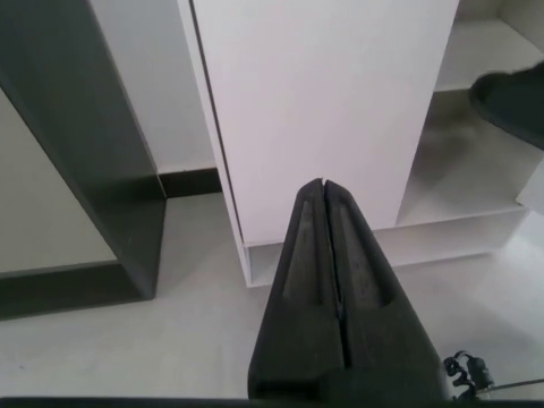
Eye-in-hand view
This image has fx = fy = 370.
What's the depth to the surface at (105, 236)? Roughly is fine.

52 cm

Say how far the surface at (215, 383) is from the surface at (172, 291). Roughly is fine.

18 cm

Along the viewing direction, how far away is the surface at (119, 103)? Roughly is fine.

62 cm

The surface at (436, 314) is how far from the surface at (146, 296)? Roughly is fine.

50 cm

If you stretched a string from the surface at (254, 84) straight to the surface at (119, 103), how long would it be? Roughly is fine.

34 cm

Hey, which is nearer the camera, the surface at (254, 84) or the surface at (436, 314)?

the surface at (254, 84)

